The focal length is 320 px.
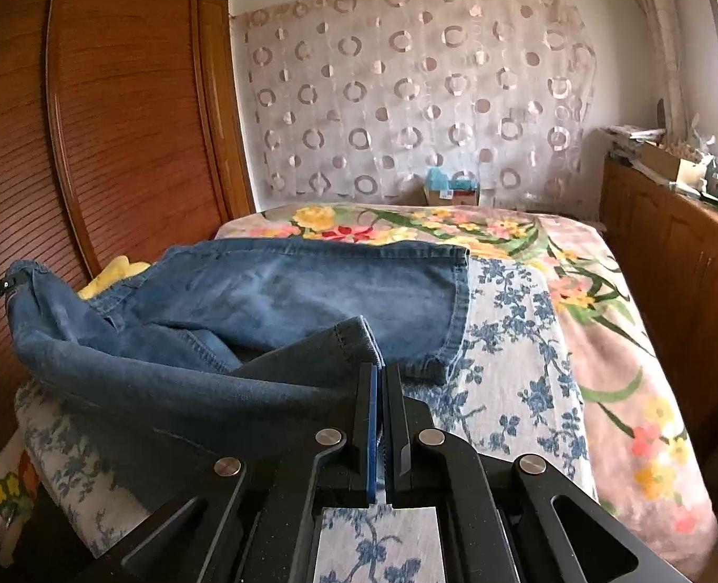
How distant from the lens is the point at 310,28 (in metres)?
1.55

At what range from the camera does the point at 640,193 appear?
1127 mm

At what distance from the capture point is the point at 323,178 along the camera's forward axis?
6.824 feet

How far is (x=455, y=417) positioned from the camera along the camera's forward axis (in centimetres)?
18.6

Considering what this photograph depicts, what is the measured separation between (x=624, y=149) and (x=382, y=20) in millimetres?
1591

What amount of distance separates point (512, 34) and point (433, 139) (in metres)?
0.85

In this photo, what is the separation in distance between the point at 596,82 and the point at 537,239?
1.33 meters

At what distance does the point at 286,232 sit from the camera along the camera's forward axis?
1.14m

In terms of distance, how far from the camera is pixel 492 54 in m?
1.38

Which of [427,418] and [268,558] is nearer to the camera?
[268,558]

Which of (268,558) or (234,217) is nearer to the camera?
(268,558)

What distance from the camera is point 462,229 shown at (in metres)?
1.10

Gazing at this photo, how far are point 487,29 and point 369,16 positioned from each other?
0.70m

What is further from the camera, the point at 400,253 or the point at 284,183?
the point at 284,183

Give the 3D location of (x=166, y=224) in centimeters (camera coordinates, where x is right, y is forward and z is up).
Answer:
(-70.7, 103.0, 24.3)

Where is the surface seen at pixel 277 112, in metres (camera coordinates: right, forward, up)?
(-0.555, 1.910, 1.193)

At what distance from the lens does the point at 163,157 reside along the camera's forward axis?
963mm

